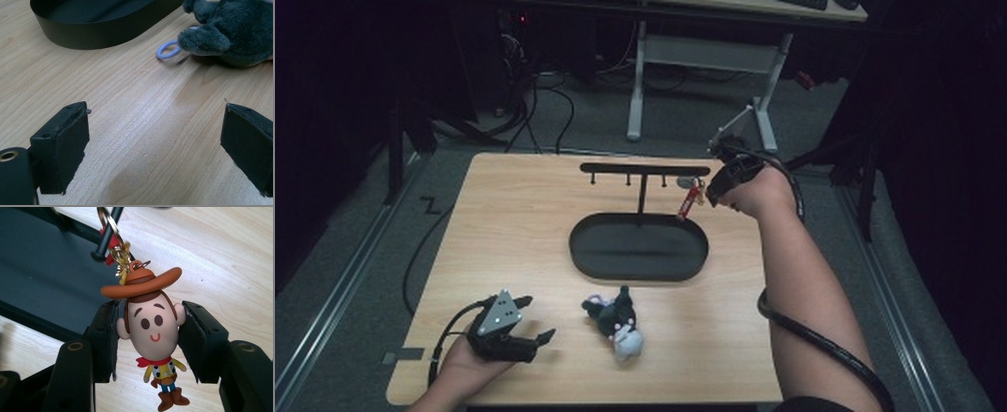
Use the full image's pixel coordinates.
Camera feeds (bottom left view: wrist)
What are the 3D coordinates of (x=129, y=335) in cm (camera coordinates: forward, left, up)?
(9.8, 0.4, -1.4)

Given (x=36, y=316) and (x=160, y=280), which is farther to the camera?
(x=36, y=316)

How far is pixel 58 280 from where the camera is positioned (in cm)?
26.9

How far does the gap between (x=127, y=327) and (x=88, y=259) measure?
20.3 centimetres

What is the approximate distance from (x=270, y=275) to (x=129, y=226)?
0.229 meters

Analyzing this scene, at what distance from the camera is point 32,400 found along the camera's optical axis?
60 mm

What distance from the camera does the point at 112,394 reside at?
0.284m

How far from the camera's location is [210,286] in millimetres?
285

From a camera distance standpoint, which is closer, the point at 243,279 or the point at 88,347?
the point at 88,347

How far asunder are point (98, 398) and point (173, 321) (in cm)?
24.4

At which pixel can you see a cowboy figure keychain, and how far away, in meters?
(150,326), 0.089 meters

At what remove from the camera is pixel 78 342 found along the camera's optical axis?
7.4 centimetres

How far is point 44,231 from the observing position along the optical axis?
263mm

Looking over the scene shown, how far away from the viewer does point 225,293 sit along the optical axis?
28.6cm

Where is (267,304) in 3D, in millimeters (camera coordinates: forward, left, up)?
(291, -205, 7)

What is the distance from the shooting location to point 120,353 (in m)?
0.282

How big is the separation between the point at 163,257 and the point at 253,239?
0.470 ft
